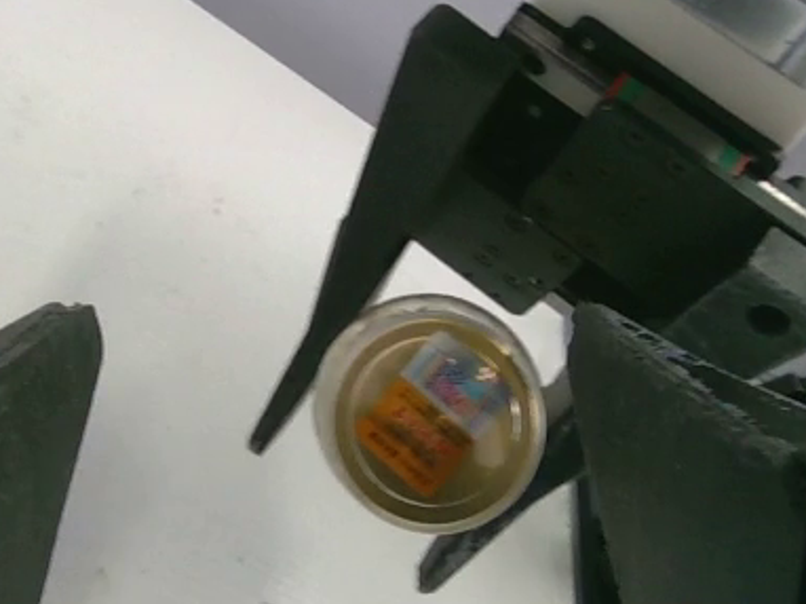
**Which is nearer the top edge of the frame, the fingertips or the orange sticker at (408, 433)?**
The fingertips are nearer the top of the frame than the orange sticker at (408, 433).

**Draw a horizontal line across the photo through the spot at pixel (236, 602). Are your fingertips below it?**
No.

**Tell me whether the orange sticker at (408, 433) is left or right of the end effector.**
Right, judging by the image.

